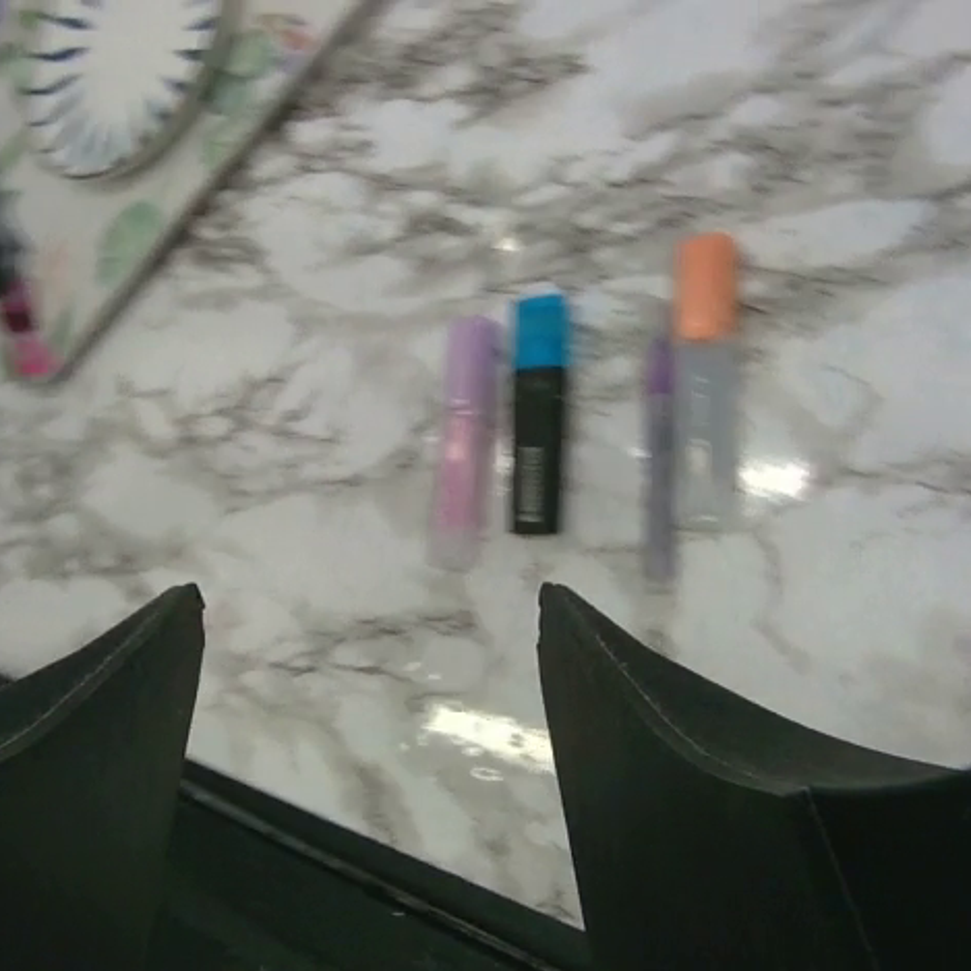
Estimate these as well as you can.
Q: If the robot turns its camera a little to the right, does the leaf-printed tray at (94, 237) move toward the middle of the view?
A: no
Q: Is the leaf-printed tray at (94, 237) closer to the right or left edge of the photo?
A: left
